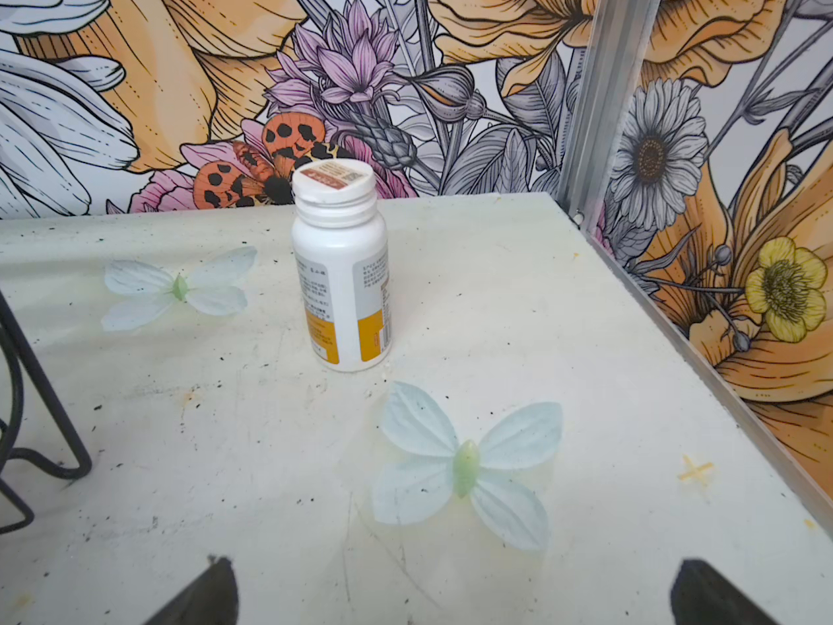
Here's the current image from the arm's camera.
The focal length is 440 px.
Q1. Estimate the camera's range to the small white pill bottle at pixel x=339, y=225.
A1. About 21.5 cm from the camera.

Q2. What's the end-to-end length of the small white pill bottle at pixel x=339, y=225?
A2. 11.1 cm.

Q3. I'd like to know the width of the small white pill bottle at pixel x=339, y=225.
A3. I'd estimate 4.6 cm.

